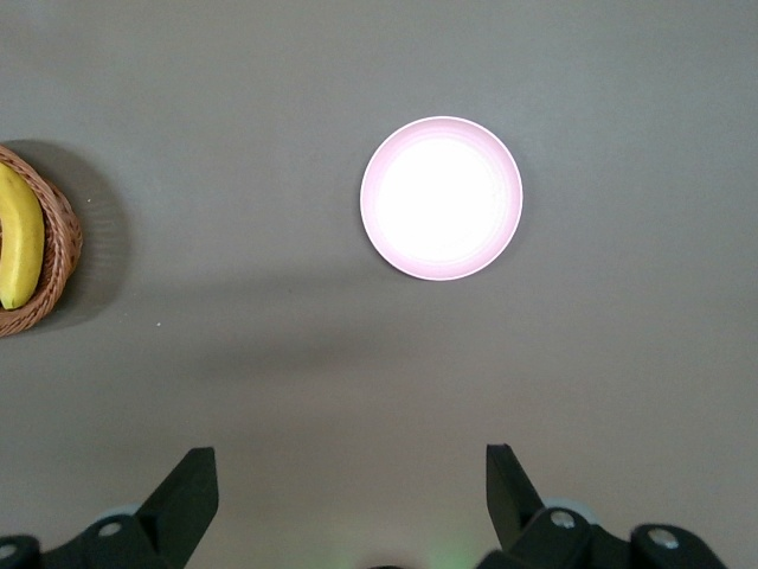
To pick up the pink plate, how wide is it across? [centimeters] Close to 19.7cm.
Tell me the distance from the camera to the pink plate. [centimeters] The depth is 57.0cm.
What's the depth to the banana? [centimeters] Approximately 55.8cm.
